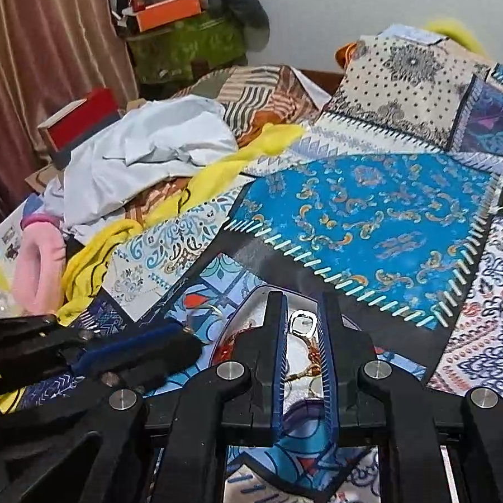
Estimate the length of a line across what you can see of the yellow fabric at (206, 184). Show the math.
Physical size ≈ 31.2 cm
Edge pixels: (147, 227), (292, 124)
Size in pixels = √((292 − 147)² + (227 − 124)²) = 178 px
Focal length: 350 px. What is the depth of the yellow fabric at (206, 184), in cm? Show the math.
Depth = focal length × physical size ÷ size in pixels = 350 × 31.2 ÷ 178 = 61.3 cm
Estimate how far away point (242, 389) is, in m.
0.07
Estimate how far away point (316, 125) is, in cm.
58.4
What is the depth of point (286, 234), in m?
0.29
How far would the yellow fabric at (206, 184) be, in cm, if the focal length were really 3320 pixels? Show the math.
Depth = focal length × physical size ÷ size in pixels = 3320 × 31.2 ÷ 178 = 581.9 cm
